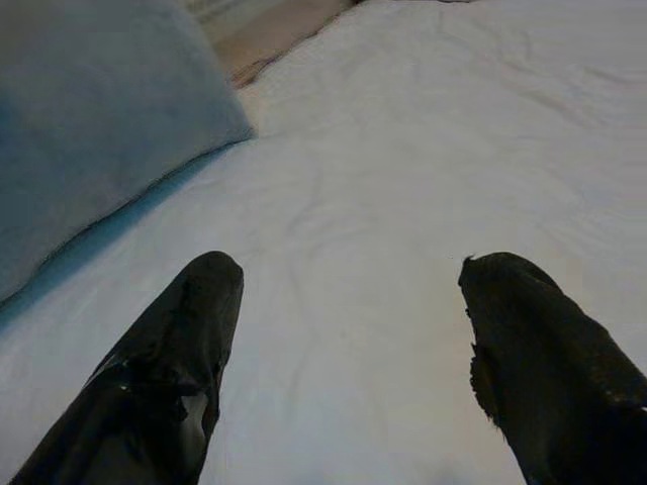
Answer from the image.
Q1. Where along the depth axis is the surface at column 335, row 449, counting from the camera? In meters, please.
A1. Somewhere near 0.238 m.

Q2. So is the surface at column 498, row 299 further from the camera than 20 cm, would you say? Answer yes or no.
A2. No.

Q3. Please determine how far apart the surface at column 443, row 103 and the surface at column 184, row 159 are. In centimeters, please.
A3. About 34.2 cm apart.

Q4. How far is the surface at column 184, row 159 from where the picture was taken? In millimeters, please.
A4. Looks like 470 mm.

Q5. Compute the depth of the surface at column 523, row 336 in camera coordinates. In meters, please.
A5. 0.074 m or so.

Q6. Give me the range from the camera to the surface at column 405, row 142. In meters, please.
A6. About 0.485 m from the camera.

